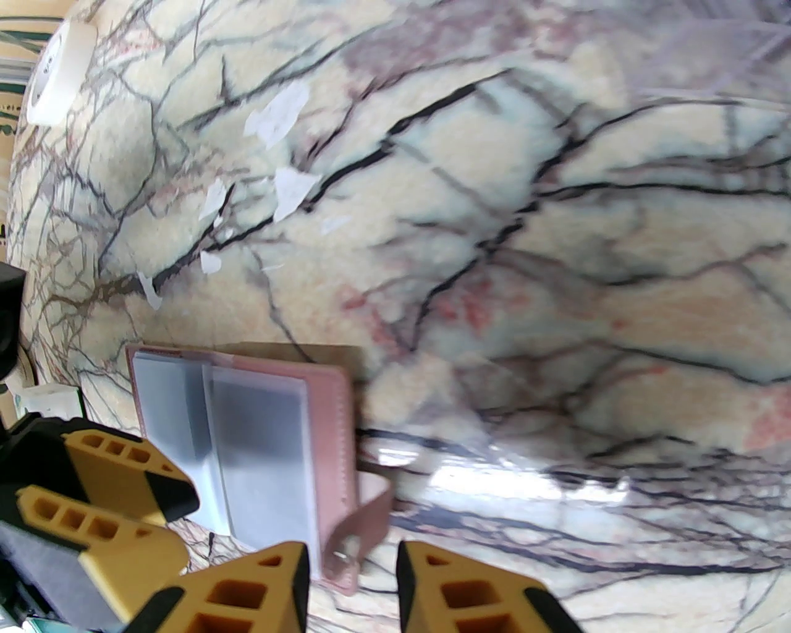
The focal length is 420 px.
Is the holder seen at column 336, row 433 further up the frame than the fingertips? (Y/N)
Y.
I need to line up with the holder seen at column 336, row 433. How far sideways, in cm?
The side-to-side move that centers the gripper on the holder seen at column 336, row 433 is 1.0 cm left.
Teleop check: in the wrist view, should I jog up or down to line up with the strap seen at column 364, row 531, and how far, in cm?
The vertical component of the strap seen at column 364, row 531's offset from the gripper axis, in the wrist image, is 5.2 cm down.
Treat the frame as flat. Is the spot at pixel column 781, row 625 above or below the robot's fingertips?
The spot at pixel column 781, row 625 appears below the robot's fingertips in the frame.
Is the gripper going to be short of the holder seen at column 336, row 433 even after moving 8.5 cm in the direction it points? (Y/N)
N
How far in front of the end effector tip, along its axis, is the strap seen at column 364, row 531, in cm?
The gripper's remaining advance to be level with the strap seen at column 364, row 531 is 3.3 cm.
